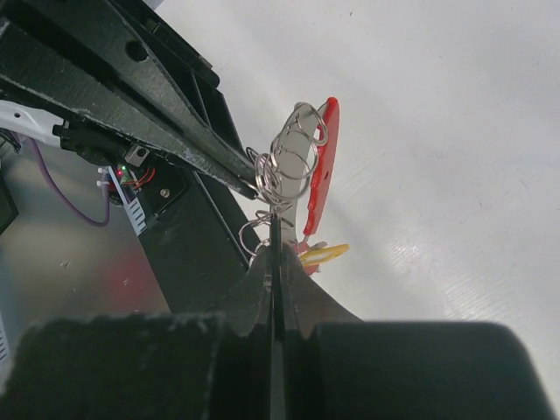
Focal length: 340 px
Looking at this photo, what's the depth of the spot at pixel (548, 277) in m?

0.320

Checking: how far is the spot at pixel (230, 186) from my camera right now in m?

0.165

Tell me how far into the scene the spot at pixel (67, 55) sits, measured from the camera. Report lengths in m.

0.143

I'd like to know the distance between the spot at pixel (381, 51) and the spot at pixel (36, 302). Report lengths in m.

0.670

How long would a straight line from the spot at pixel (548, 277) to the spot at pixel (67, 55) be in m?

0.406

What distance is the spot at pixel (36, 302) from the camera at in m?

0.581

